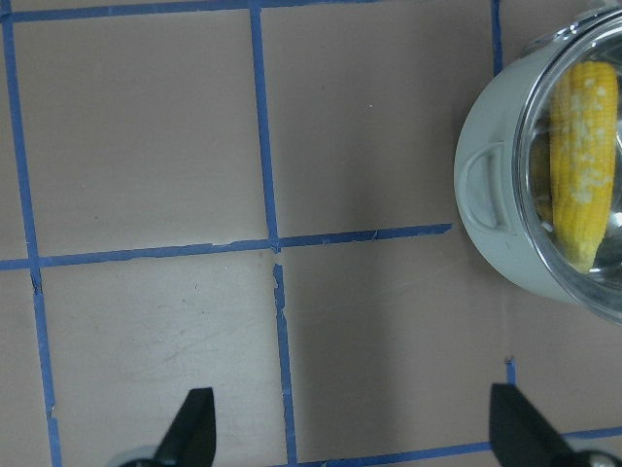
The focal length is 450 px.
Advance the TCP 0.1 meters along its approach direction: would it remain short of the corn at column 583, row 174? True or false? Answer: true
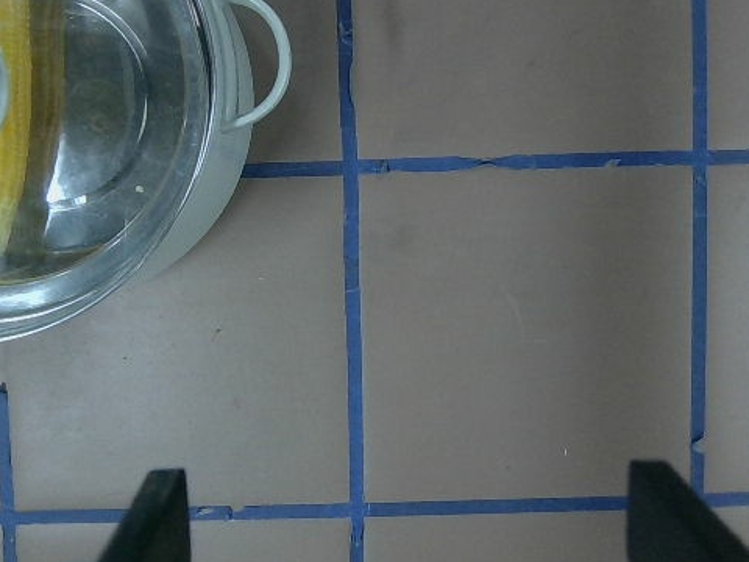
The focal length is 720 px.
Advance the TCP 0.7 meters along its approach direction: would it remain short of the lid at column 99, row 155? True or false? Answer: false
